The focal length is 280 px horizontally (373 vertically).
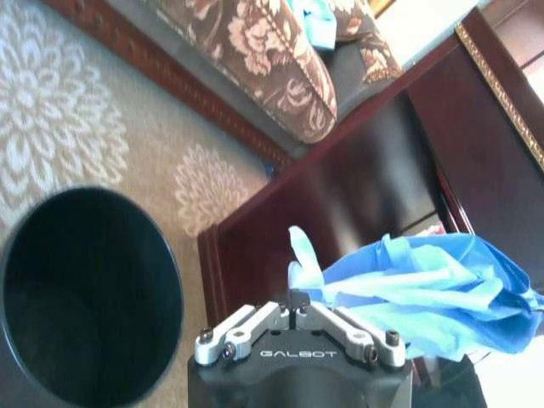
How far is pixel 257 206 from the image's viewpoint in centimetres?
79.0

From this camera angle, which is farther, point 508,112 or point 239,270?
point 239,270

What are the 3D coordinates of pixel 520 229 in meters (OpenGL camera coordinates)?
(0.427, -0.030, -0.481)

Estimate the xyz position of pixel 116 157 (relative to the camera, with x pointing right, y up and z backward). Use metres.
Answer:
(-0.422, 0.097, -0.729)

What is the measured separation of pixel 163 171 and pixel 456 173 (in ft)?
2.526

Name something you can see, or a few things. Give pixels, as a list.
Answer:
- bag [425, 289]

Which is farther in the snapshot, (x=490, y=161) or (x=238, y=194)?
(x=238, y=194)

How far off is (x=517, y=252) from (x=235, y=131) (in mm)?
884

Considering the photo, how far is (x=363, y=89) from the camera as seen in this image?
47.48 inches

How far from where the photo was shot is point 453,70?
581 millimetres

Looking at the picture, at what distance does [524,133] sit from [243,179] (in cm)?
93.9

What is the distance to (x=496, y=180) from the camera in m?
0.510

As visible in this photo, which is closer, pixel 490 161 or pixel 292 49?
pixel 490 161

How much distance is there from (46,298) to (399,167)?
0.904 meters

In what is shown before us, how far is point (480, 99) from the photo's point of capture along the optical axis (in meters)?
0.548

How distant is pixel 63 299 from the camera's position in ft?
1.631

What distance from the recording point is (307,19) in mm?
1085

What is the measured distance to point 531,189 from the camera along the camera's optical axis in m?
0.481
